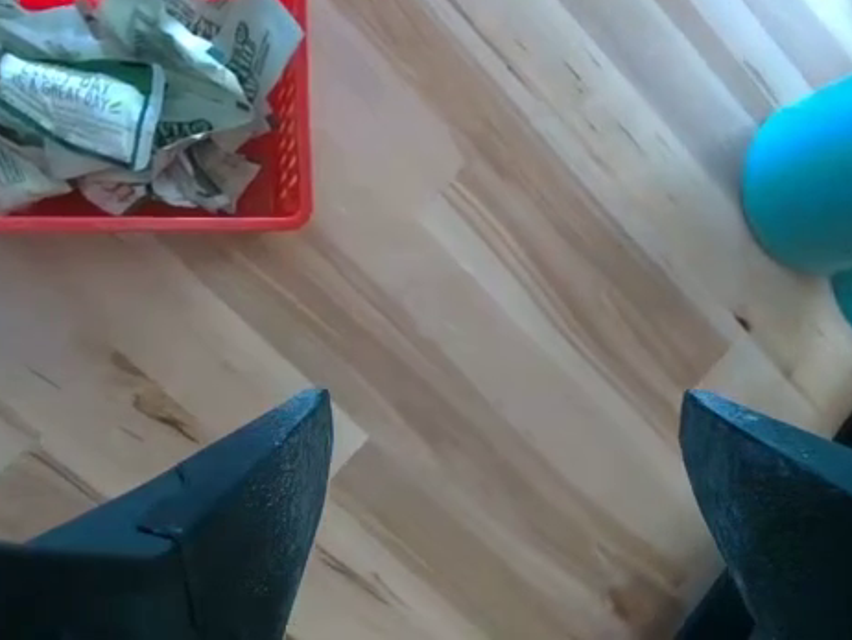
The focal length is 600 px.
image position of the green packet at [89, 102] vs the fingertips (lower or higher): higher
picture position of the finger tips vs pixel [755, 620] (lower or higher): higher
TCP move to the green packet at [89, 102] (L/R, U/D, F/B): left: 0.141 m, then up: 0.051 m, then forward: 0.127 m
